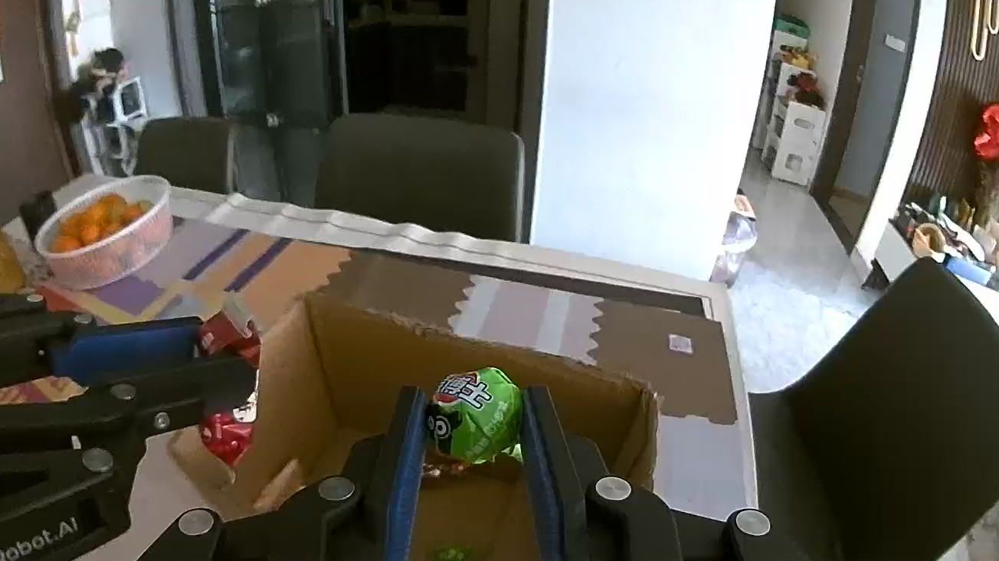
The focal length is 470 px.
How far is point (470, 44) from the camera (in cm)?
148.9
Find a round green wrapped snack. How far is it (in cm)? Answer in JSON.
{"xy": [476, 417], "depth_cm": 10.9}
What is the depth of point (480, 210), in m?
0.744
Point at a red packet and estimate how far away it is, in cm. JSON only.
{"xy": [227, 432], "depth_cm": 13.8}
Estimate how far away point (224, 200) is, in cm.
75.1
